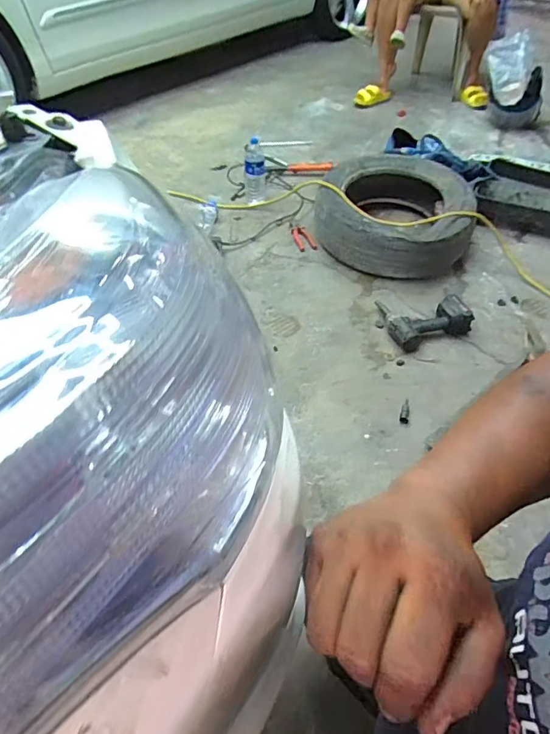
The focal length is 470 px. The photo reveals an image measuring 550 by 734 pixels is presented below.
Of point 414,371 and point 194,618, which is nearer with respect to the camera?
point 194,618

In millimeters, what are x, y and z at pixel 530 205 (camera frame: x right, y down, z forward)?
(961, -607, 1768)

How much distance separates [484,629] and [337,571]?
0.271 ft

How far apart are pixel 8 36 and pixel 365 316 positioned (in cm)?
195.0

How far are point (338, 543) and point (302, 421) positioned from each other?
90.2 centimetres

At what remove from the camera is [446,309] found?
1337 mm

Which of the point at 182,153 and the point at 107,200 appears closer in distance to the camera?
the point at 107,200

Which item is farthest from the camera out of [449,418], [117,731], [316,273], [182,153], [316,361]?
[182,153]

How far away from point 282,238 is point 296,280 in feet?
0.87

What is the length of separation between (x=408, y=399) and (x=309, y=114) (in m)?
1.77

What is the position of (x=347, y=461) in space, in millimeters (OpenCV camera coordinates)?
(168, 218, 1085)

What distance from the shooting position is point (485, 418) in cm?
37.7

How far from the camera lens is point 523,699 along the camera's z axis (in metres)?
0.26

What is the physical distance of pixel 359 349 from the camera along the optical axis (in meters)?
1.34

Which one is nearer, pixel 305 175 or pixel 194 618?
pixel 194 618

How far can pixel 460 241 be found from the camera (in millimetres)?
1564

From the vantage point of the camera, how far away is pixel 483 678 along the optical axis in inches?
9.13

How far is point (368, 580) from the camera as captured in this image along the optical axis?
9.40 inches

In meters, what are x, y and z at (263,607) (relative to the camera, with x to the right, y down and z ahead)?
(-0.007, 0.150, 0.293)

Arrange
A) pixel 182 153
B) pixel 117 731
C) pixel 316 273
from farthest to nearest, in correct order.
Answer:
1. pixel 182 153
2. pixel 316 273
3. pixel 117 731

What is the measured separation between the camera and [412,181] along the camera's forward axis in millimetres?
1841

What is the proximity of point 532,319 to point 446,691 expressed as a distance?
1449 millimetres

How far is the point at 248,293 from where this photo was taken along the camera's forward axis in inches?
56.26
